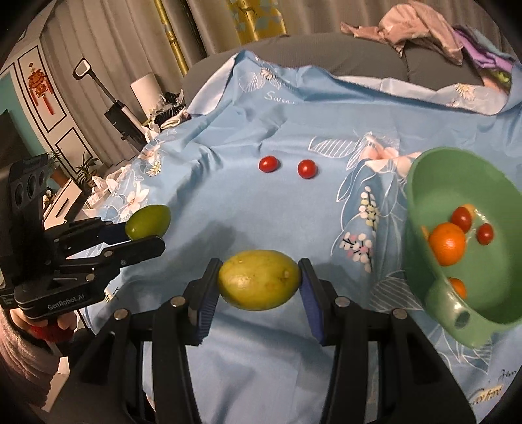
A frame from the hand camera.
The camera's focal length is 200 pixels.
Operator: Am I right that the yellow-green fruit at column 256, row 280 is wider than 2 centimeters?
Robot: Yes
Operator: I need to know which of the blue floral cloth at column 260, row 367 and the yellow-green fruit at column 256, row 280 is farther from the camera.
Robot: The blue floral cloth
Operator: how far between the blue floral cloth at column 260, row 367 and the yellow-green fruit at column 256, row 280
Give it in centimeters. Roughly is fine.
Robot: ~11 centimeters
